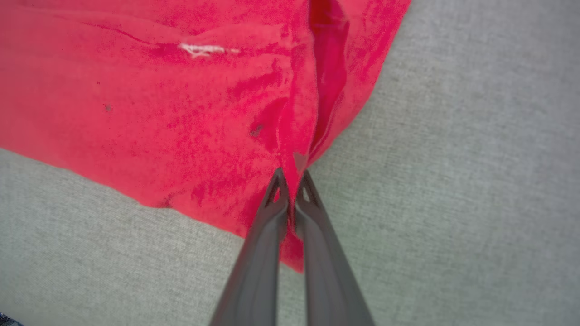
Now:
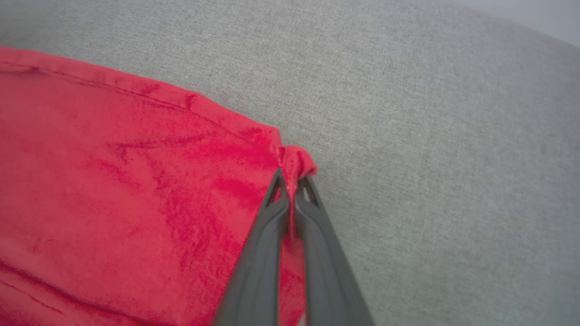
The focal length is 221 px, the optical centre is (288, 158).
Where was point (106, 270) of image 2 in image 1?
[74, 111]
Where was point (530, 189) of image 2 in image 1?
out of view
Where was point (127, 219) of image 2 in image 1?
[89, 50]
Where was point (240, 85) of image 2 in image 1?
out of view
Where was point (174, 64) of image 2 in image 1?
out of view
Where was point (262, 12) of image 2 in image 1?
out of view
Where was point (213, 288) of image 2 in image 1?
[199, 112]
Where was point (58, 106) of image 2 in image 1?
out of view
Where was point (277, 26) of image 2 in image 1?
out of view
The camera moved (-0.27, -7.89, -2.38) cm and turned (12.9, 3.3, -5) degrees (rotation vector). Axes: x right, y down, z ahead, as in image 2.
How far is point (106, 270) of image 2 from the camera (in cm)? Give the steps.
In image 1: (74, 111)
Lens distortion: too large to triangulate
Estimated depth ≈ 13.0 cm
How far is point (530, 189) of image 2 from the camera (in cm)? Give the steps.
In image 1: out of view, so can't triangulate
Estimated depth ≈ 15.4 cm
